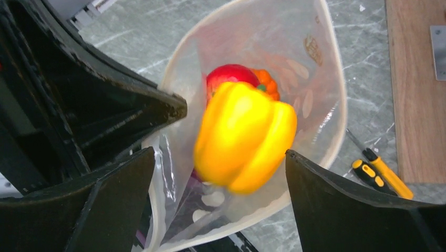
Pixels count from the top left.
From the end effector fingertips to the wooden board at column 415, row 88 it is 40.4 cm.
